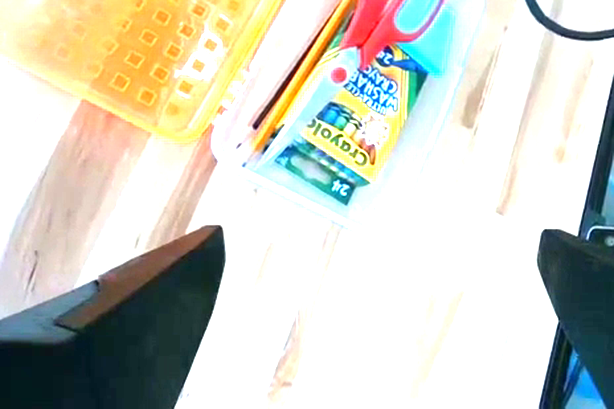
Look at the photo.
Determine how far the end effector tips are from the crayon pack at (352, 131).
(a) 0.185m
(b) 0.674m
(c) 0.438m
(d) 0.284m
a

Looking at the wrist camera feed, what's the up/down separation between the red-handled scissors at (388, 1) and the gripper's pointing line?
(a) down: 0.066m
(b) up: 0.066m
b

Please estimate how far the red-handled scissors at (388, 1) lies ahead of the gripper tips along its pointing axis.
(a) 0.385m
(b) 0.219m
b

